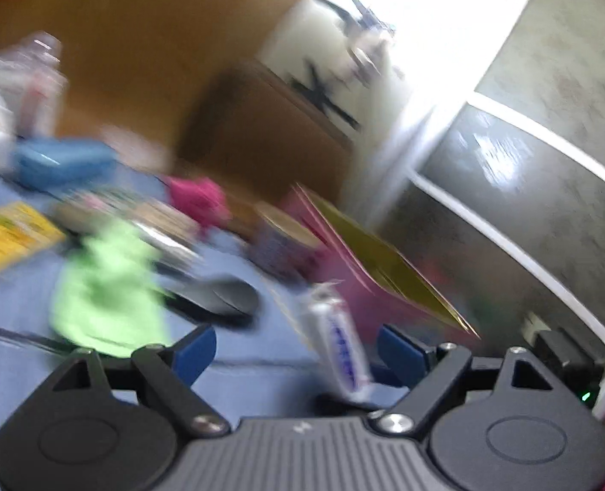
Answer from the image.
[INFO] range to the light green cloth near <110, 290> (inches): 6.6
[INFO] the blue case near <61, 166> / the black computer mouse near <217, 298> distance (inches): 7.4
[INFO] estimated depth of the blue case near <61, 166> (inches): 8.5
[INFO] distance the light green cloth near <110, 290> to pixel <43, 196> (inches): 5.5
